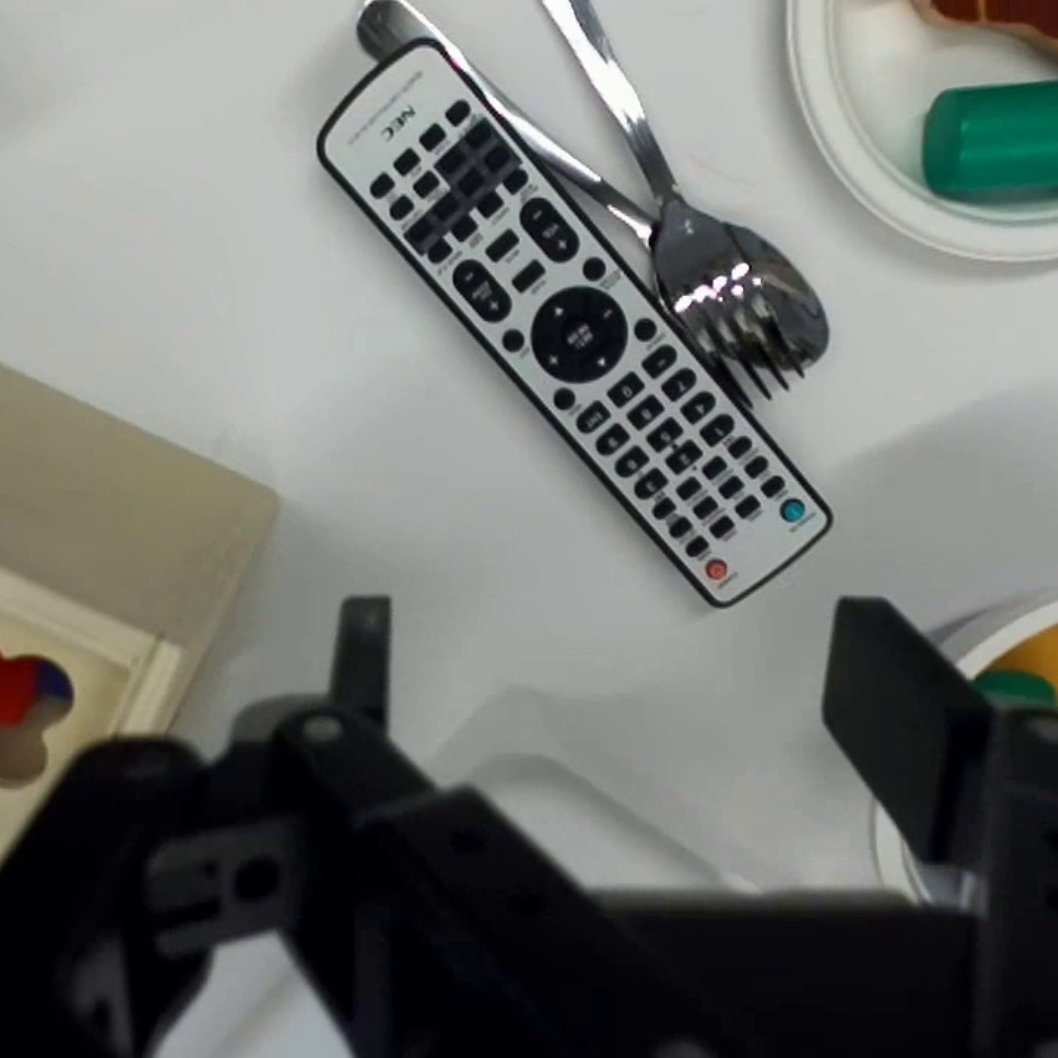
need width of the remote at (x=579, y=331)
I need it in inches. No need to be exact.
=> Edge to edge, the remote at (x=579, y=331) spans 2 in.
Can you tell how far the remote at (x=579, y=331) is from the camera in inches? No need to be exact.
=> From the look of it, the remote at (x=579, y=331) is 14 in from the camera.
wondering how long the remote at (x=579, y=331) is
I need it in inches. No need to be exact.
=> The estimate for the length of the remote at (x=579, y=331) is 8 in.
